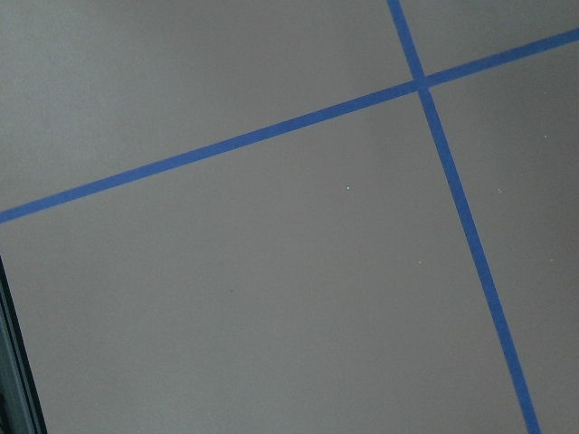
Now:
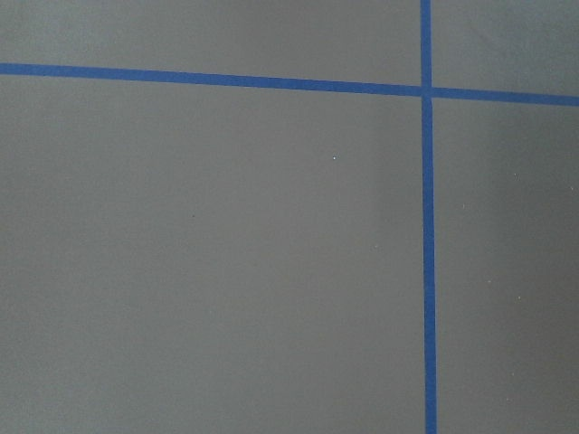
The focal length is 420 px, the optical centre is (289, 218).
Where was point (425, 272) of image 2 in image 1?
[479, 271]
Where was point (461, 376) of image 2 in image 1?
[549, 364]
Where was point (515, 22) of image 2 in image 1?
out of view
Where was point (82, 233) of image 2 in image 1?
[139, 340]
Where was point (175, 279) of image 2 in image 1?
[235, 356]
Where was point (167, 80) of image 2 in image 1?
[163, 169]
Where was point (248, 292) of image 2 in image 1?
[307, 346]
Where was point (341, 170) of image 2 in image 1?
[359, 197]
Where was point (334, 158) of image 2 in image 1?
[348, 187]
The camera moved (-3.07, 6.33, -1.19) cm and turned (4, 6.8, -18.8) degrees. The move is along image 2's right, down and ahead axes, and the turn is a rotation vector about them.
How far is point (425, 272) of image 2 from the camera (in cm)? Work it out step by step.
Same point in image 1: (479, 271)
Lens distortion: small
Without the rotation = (479, 271) rotated by (-4, -6.8, 18.8) degrees = (394, 347)
Parallax in y = 347 - 272 = 75 px
Pixels from centre = 347 - 218 = 129 px
Depth = (focal length × move down - pixels from centre × move ahead) / parallax = (420 × 6.33 - 129 × (-1.19)) / 75 = (2658.6 - (-153.51)) / 75 = 2812.11 / 75 = 37.5 cm
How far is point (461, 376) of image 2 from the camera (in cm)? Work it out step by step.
Same point in image 1: (549, 364)
Lens distortion: small
Without the rotation = (549, 364) rotated by (-4, -6.8, 18.8) degrees = (430, 455)
Parallax in y = 455 - 376 = 79 px
Pixels from centre = 455 - 218 = 237 px
Depth = (focal length × move down - pixels from centre × move ahead) / parallax = (420 × 6.33 - 237 × (-1.19)) / 79 = (2658.6 - (-282.03)) / 79 = 2940.63 / 79 = 37.2 cm
